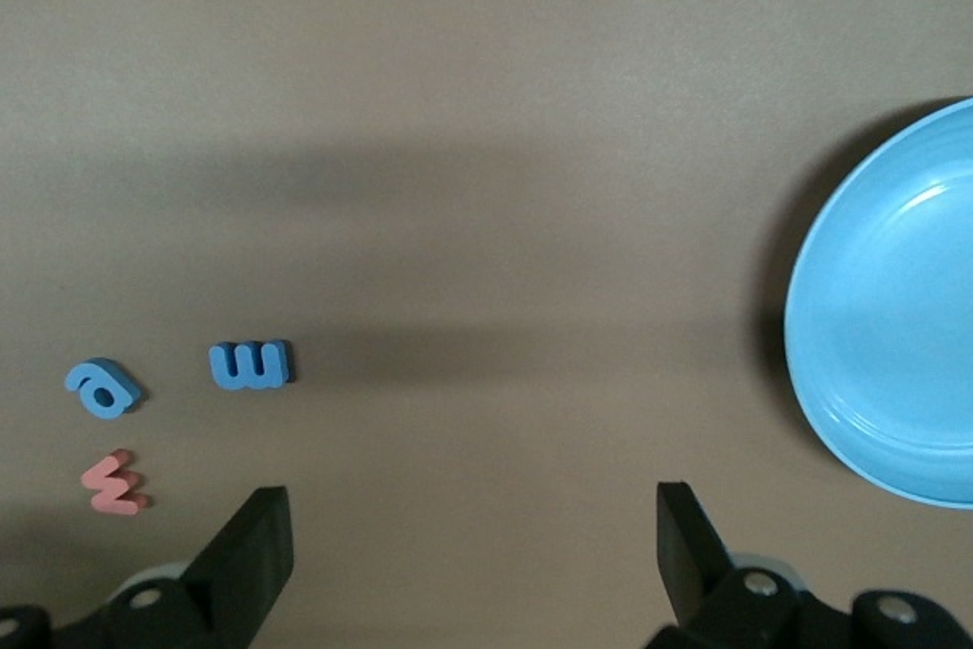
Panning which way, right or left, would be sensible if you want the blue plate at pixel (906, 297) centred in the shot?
right
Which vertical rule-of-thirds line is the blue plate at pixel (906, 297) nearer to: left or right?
right
